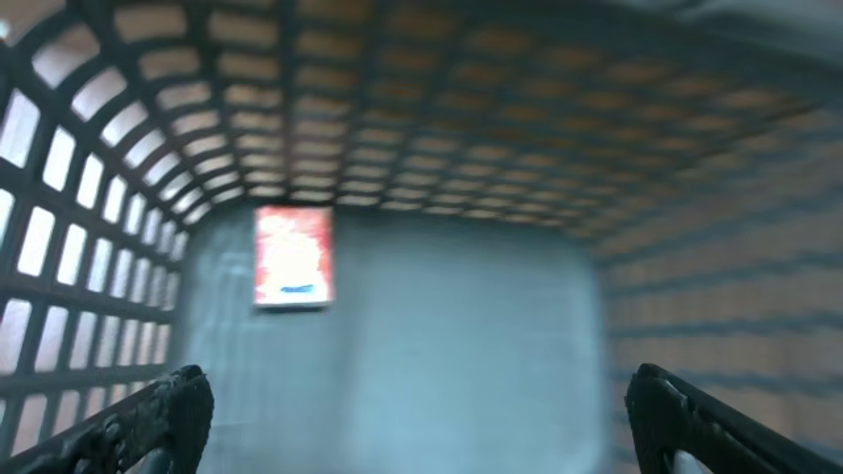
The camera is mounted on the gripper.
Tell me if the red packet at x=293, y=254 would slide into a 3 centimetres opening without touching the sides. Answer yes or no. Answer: no
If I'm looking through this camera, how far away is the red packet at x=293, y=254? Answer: 12.3 inches from the camera.
